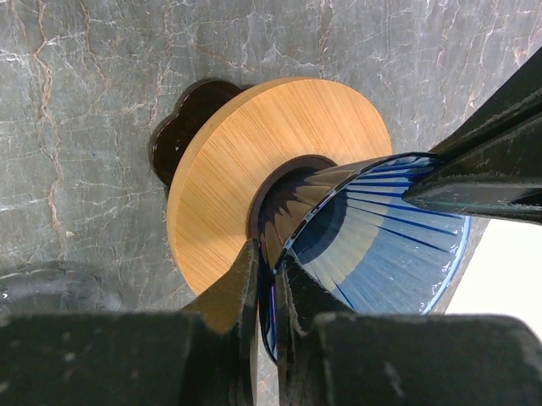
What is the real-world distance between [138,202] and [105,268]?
0.160 ft

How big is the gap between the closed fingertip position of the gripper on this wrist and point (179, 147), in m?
0.103

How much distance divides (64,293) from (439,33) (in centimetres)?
33.6

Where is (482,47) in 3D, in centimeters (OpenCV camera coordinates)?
(19.8, -14.5, 34.0)

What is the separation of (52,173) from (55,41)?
0.068 metres

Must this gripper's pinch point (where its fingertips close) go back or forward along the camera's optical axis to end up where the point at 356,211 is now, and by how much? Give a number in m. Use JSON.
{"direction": "forward", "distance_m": 0.024}

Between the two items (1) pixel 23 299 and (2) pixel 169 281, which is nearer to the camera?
(1) pixel 23 299

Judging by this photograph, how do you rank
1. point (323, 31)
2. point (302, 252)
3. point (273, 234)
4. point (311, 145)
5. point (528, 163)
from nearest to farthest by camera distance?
point (528, 163) < point (273, 234) < point (311, 145) < point (302, 252) < point (323, 31)

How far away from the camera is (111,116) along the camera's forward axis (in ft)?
0.662

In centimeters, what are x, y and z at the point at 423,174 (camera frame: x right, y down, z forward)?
(5.4, -1.0, 13.0)

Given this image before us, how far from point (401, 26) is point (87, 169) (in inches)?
9.75

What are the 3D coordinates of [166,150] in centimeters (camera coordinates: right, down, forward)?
(-6.3, -3.2, 22.1)

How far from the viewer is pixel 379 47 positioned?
0.279m

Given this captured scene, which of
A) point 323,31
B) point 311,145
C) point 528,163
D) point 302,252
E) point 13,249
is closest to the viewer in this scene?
point 528,163

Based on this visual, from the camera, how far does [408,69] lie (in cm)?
30.2

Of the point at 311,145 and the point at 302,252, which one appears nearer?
the point at 311,145

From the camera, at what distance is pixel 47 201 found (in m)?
0.202

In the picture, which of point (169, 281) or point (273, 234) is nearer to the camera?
point (273, 234)

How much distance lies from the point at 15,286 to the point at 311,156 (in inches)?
6.47

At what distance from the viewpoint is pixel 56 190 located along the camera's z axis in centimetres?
20.2

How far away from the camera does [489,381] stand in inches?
1.19

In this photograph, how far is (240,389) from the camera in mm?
62

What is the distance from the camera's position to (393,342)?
32 mm

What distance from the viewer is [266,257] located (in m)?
0.123

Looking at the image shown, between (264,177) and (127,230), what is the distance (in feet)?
0.398

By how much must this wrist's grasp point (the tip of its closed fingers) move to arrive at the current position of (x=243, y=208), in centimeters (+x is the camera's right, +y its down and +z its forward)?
(-1.0, -1.5, 0.5)

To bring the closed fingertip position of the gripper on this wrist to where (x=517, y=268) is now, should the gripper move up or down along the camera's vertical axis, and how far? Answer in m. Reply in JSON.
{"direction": "down", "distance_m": 0.069}
